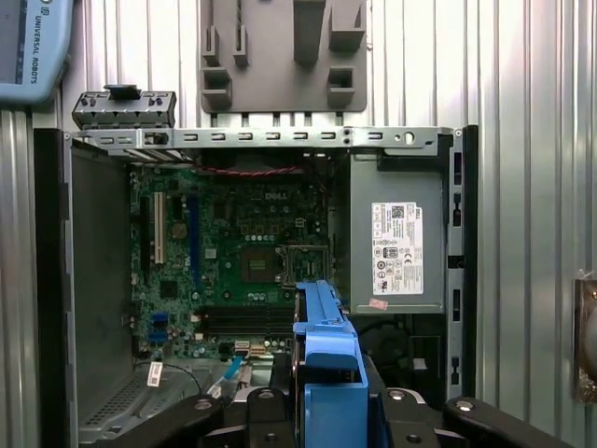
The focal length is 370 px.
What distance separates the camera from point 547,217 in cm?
46.7

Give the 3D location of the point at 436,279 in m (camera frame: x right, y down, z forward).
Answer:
(0.116, 0.043, 0.310)

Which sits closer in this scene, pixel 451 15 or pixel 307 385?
pixel 307 385

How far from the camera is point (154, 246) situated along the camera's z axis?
1.470ft

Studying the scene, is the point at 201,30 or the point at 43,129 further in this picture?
the point at 201,30

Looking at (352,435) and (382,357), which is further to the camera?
(382,357)

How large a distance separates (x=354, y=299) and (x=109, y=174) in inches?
11.58

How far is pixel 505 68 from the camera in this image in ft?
1.521

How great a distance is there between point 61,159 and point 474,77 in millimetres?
469

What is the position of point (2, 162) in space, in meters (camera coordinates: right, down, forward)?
(-0.382, -0.085, 0.470)

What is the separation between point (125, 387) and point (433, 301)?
13.82 inches

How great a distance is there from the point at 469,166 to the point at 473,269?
3.28 inches

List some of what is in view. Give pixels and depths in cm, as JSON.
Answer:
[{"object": "green motherboard", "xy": [242, 252], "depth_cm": 45.1}, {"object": "grey power supply box", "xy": [397, 243], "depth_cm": 31.1}]

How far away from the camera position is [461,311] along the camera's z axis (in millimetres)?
302

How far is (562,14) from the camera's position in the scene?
0.462 meters

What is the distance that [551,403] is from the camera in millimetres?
472

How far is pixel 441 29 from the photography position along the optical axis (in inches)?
18.25

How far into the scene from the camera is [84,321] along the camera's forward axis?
34.9 cm
